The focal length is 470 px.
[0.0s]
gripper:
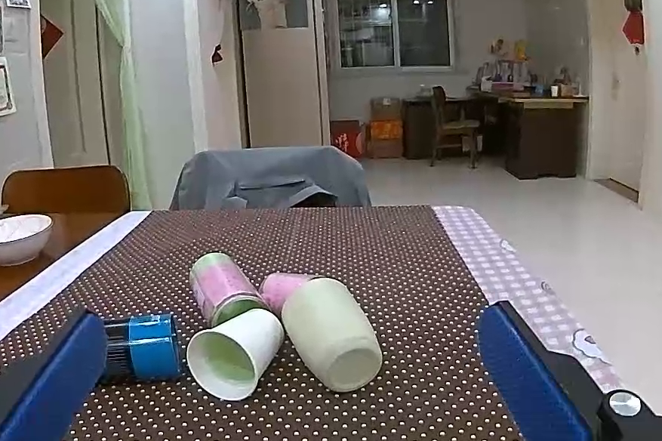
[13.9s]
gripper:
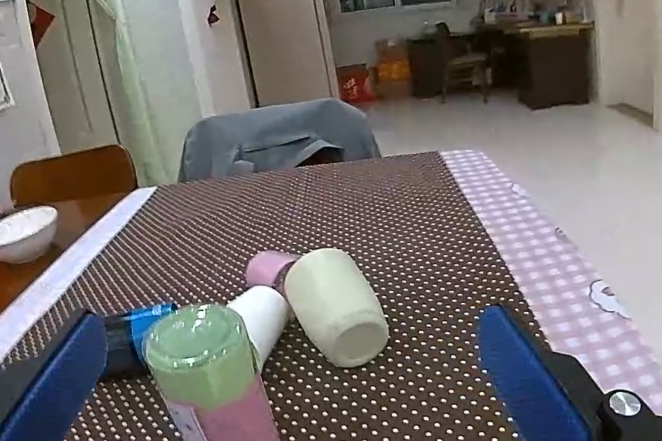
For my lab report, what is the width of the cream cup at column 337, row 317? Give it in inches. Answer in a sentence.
Measured across, the cream cup at column 337, row 317 comes to 2.8 inches.
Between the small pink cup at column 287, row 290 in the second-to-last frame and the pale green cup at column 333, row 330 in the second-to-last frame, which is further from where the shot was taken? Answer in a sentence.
From the camera's viewpoint, the farther of the pale green cup at column 333, row 330 in the second-to-last frame and the small pink cup at column 287, row 290 in the second-to-last frame is the small pink cup.
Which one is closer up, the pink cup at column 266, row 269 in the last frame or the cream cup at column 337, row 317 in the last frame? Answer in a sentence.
Of the cream cup at column 337, row 317 in the last frame and the pink cup at column 266, row 269 in the last frame, the one nearer the lens is the cream cup.
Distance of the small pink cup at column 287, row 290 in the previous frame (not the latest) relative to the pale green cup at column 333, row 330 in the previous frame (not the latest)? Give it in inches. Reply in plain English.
Straight-line distance, the pale green cup at column 333, row 330 in the previous frame (not the latest) to the small pink cup at column 287, row 290 in the previous frame (not the latest): 4.0 inches.
